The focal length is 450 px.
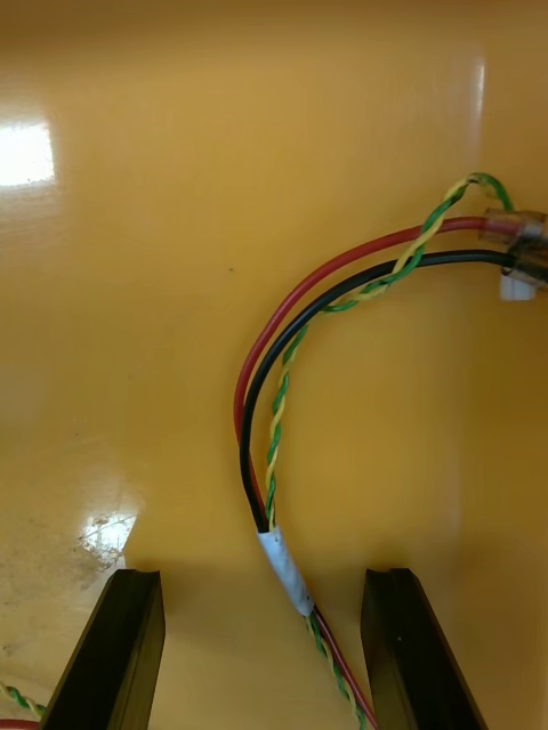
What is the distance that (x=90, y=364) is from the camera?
0.285 ft

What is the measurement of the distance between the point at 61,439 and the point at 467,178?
9.0 cm

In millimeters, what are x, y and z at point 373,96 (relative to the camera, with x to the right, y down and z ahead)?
(18, -43, 71)

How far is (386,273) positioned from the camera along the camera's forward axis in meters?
0.07

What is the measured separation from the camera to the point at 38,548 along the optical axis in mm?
101

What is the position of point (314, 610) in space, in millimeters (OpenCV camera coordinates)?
(11, 56, 101)

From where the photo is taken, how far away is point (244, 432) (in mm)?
86

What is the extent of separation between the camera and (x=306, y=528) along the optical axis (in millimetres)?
97

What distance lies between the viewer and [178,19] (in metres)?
0.07

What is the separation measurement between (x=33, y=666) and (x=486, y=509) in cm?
11.6

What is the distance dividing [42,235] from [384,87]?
0.206 feet

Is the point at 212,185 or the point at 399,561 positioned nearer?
the point at 212,185

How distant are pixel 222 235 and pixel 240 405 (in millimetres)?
31

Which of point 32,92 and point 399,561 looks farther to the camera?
point 399,561

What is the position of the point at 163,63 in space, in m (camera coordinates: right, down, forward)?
(-0.016, -0.048, 0.071)

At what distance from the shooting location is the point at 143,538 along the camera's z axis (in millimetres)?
99

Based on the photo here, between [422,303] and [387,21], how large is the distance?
0.147ft

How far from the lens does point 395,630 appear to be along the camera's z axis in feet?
0.28

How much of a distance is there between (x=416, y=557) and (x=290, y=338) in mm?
58

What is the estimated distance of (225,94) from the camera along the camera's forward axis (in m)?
0.07

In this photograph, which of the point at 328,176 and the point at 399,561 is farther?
the point at 399,561
